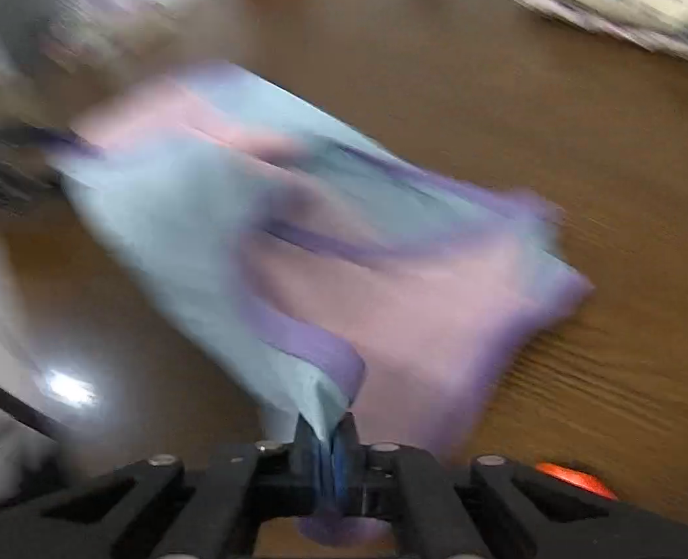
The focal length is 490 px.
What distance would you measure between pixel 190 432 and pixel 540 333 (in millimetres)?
166

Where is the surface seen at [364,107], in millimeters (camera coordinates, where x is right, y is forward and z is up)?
(16, 354, 129)

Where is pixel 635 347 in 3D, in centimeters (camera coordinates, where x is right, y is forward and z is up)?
(12.9, 18.8, -2.8)

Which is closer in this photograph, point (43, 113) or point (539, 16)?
point (539, 16)

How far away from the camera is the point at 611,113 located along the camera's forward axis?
28.9 cm

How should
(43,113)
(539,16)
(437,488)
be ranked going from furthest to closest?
(43,113) → (539,16) → (437,488)

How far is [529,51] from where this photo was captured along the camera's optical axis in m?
0.362

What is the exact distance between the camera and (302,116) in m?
0.355

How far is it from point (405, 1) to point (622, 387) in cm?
48.0

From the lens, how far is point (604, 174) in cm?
25.5

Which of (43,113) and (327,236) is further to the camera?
(43,113)

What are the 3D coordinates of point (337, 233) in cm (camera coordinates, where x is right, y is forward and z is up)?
(-0.4, 26.3, 2.5)

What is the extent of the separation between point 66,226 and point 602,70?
0.448 m

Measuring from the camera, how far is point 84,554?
0.055 m

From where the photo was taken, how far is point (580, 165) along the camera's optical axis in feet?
0.865

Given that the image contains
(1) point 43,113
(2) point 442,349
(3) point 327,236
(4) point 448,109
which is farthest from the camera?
(1) point 43,113

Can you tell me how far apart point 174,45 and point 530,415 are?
2.124 feet

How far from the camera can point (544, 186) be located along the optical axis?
260mm

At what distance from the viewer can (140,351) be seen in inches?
9.88

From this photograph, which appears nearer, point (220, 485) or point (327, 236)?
point (220, 485)

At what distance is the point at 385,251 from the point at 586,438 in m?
0.131

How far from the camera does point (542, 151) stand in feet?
0.915

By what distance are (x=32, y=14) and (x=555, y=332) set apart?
3.144 meters
